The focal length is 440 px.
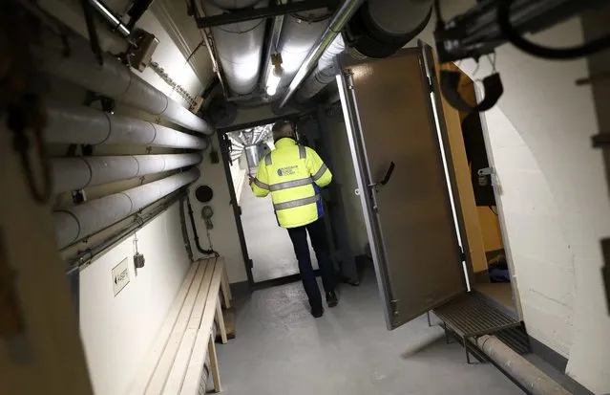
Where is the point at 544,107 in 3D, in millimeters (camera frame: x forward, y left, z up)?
(1758, -958, 359)

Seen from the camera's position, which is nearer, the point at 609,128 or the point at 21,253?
the point at 21,253

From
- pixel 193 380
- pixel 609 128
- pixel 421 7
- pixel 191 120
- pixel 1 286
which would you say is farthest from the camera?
pixel 191 120

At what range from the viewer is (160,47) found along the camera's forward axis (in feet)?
7.82

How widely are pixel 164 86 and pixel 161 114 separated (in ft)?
1.78

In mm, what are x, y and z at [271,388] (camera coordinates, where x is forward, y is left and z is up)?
(3016, 229, -1310)

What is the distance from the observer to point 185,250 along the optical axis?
466 centimetres

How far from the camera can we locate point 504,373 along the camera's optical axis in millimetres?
2713

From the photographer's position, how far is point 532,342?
9.21 feet

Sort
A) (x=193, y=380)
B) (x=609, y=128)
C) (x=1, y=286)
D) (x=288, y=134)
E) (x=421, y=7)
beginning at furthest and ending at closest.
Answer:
(x=288, y=134) > (x=193, y=380) > (x=421, y=7) > (x=609, y=128) > (x=1, y=286)

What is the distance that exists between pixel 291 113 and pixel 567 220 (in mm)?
3725

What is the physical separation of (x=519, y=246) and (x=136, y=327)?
2362 mm

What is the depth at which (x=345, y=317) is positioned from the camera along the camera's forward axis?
404 centimetres

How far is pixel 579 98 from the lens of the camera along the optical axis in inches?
61.1

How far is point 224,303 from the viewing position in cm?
486

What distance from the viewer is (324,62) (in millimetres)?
3078

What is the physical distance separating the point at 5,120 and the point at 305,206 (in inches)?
132

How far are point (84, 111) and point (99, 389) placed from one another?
4.05 feet

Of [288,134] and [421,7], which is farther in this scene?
[288,134]

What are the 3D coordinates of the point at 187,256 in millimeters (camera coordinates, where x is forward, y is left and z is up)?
(4703, 1257, -633)

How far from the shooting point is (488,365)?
2840mm

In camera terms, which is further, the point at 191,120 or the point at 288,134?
the point at 288,134

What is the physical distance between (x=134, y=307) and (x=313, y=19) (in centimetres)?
187
